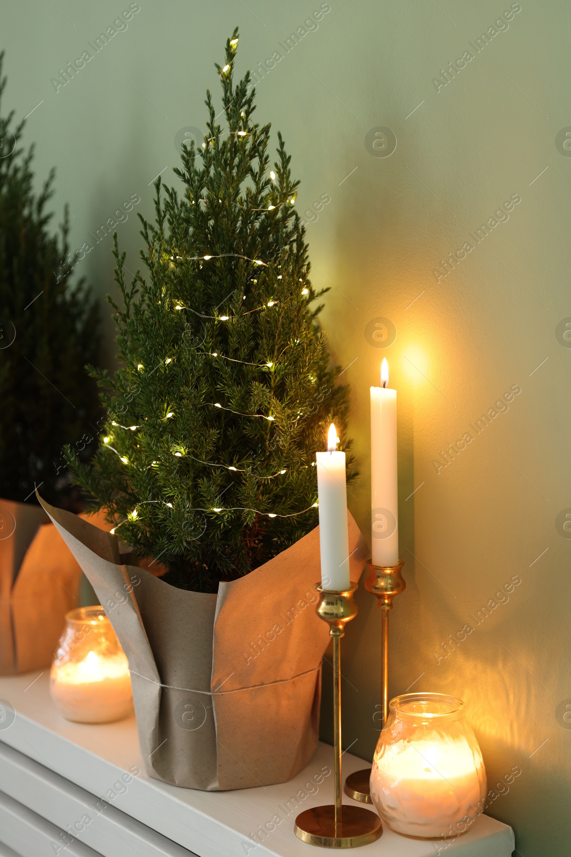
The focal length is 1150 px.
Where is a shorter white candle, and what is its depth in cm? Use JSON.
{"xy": [333, 518], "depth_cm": 78.8}
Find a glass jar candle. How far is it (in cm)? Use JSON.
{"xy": [427, 767], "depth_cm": 80.0}
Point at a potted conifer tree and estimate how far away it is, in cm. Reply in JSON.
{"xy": [216, 467], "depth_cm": 87.8}
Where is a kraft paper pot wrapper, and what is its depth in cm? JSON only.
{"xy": [219, 660], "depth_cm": 85.7}
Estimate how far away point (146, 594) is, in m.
0.871
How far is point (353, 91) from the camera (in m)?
0.940
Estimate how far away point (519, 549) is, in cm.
82.9
